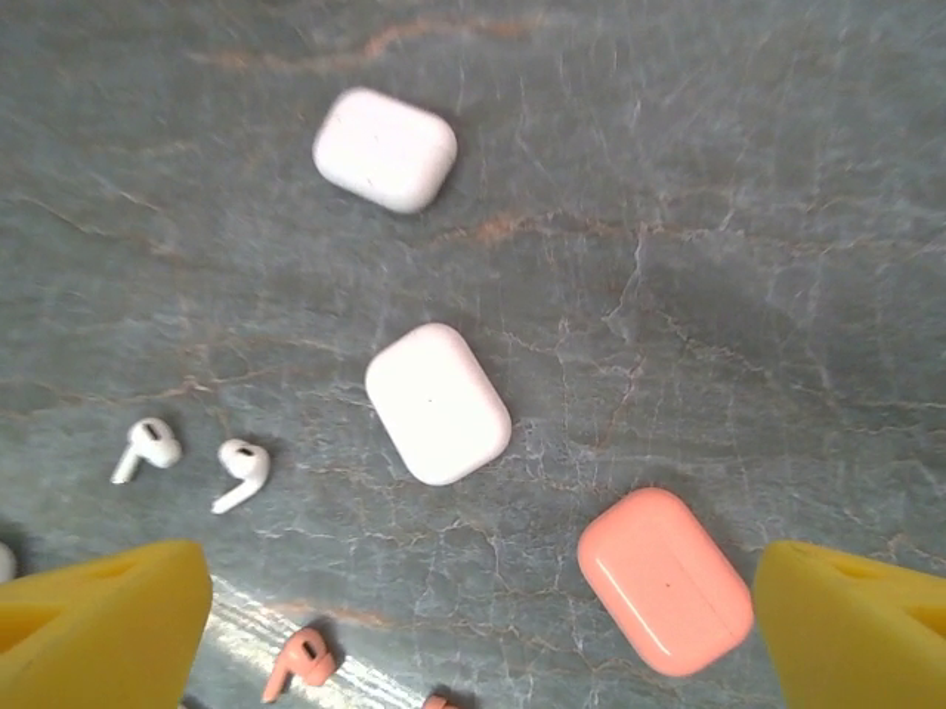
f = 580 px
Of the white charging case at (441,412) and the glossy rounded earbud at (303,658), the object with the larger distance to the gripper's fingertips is the glossy rounded earbud.
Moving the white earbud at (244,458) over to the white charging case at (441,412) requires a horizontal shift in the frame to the right.
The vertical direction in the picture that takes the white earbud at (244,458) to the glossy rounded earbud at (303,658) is down.
